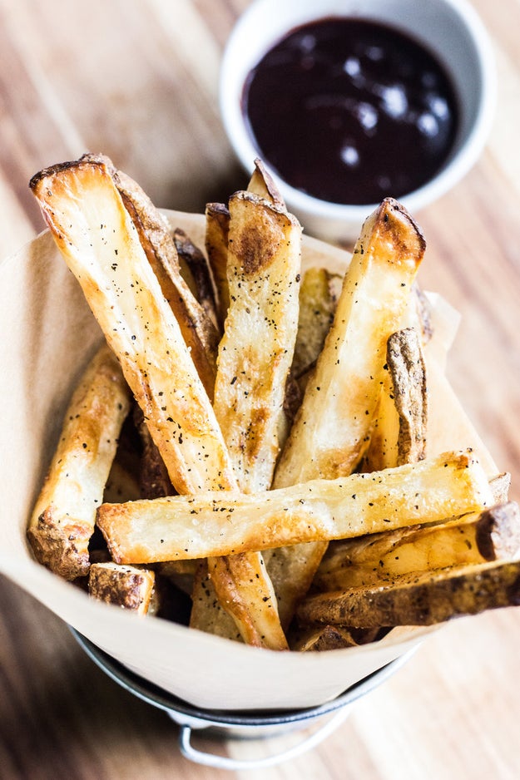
* **the dark barbecue sauce span across:** 5.7 cm.
* **the french fry at pixel <141, 340> length estimate:** 10.2 cm.
